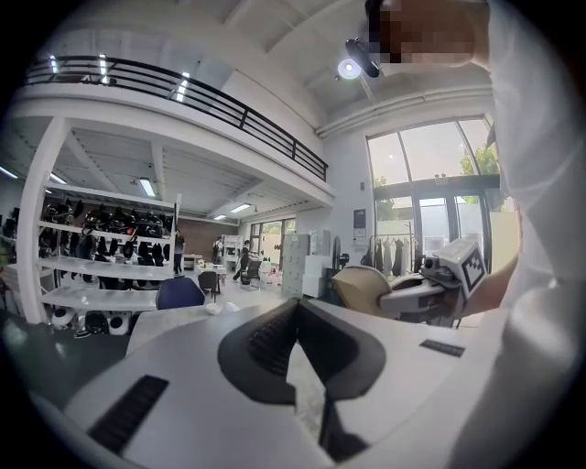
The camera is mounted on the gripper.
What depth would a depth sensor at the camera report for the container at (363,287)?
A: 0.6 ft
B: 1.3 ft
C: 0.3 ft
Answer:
A
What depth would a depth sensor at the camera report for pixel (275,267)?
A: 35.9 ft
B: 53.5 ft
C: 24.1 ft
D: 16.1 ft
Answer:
D
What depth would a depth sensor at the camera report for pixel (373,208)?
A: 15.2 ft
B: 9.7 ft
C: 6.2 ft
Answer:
B
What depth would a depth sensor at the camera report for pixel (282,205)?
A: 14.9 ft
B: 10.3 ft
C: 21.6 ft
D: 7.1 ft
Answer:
A
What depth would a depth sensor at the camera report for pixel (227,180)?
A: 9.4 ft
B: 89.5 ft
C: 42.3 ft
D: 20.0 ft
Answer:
A
